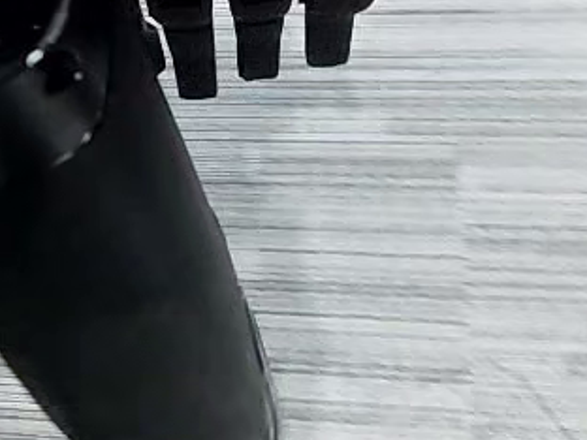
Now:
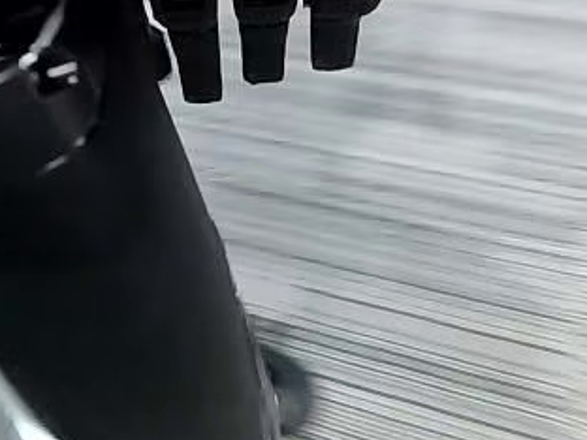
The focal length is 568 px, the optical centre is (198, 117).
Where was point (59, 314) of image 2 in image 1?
on the gripper
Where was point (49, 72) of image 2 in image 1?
on the gripper
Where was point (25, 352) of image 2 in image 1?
on the gripper
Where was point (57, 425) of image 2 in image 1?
on the gripper
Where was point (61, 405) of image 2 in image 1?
on the gripper
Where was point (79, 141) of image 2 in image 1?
on the gripper
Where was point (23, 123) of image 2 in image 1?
on the gripper
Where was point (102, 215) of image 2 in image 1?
on the gripper
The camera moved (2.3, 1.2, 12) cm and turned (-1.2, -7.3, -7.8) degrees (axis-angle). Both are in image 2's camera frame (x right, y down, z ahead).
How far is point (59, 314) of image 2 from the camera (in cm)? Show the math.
Match in image 1: it moves with the camera, so can't triangulate
Depth by eye ~ 6.8 cm
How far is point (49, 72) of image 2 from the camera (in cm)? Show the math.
Match in image 1: it moves with the camera, so can't triangulate
Depth by eye ~ 5.7 cm
